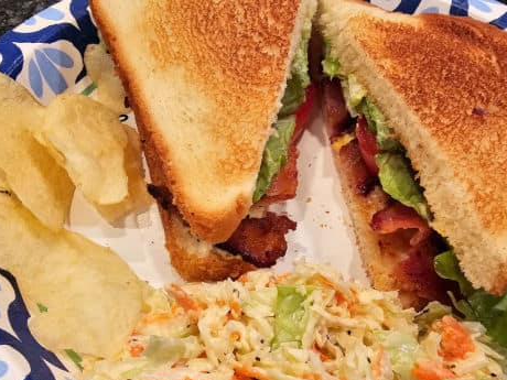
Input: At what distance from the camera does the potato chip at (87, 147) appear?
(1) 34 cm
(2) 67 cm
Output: (1)
